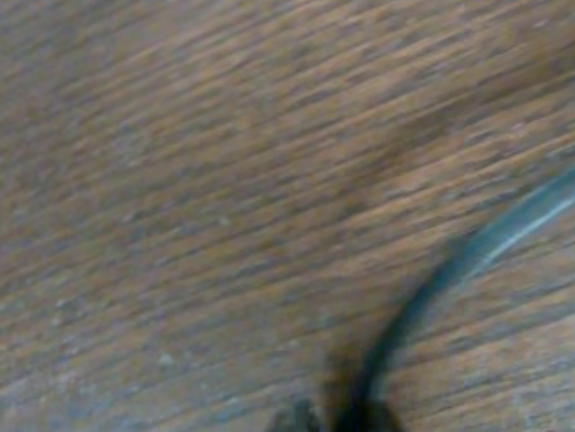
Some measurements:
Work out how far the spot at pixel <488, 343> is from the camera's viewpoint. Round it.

The depth is 4 in.

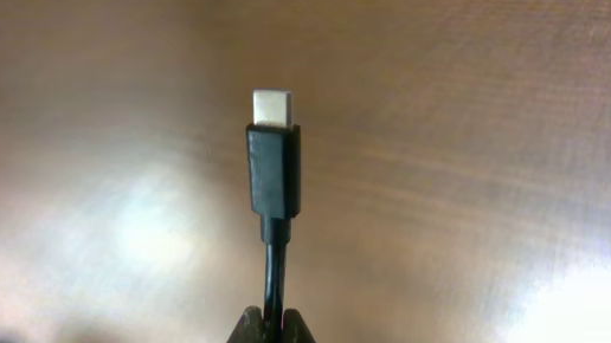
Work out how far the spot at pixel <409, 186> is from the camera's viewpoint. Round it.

The depth is 8 in.

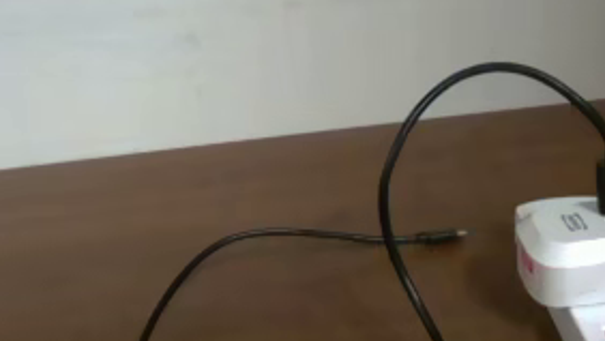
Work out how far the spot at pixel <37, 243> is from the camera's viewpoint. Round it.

The depth is 20 in.

